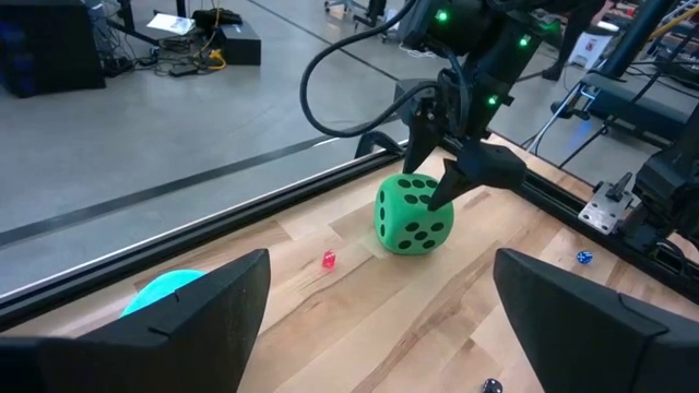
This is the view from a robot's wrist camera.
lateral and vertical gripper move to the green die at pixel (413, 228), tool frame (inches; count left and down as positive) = -2.5, 4.9
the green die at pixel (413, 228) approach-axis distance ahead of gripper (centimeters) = 29.8
